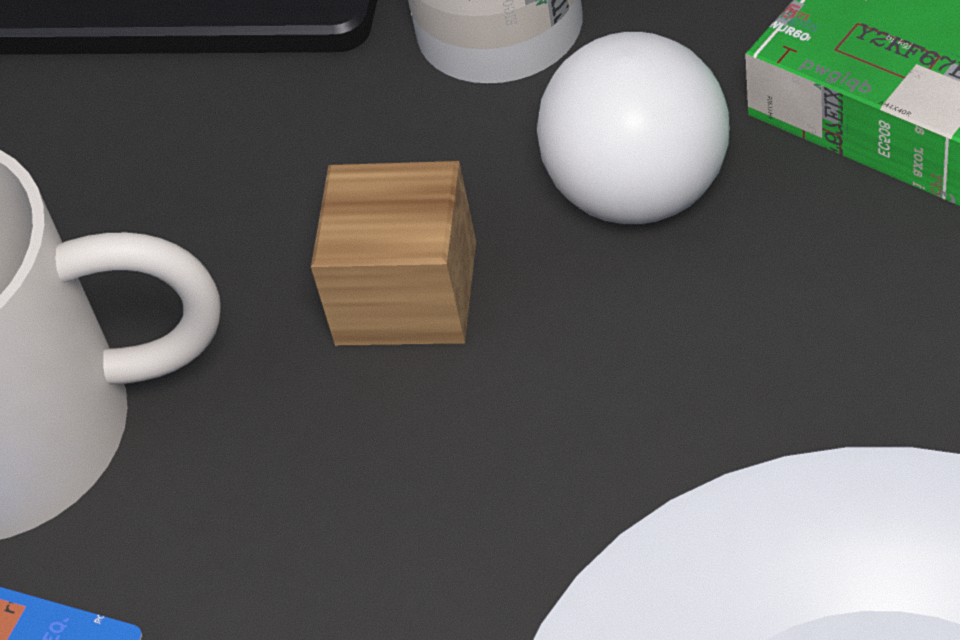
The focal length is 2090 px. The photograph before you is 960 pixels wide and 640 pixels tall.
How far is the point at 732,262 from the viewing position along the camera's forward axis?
0.60m

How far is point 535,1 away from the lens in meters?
0.64

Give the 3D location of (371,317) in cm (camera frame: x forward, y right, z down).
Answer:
(58.7, -3.1, -0.1)

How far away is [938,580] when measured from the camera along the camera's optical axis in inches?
20.42

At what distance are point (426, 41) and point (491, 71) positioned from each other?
2.3 centimetres

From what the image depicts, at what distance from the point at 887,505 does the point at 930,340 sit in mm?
66

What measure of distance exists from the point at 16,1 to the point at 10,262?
0.14 m

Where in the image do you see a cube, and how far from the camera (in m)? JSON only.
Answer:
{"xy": [395, 253], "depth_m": 0.569}

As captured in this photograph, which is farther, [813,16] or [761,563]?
[813,16]

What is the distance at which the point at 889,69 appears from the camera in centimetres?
60.1

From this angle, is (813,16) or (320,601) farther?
(813,16)

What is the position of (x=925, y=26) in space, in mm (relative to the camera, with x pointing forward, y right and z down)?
(610, 130, -86)

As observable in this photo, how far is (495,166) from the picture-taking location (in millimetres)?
636

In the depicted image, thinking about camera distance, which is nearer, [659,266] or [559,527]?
[559,527]

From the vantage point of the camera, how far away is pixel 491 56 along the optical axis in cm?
64.9

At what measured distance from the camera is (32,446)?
1.818ft

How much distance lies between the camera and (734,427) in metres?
0.56
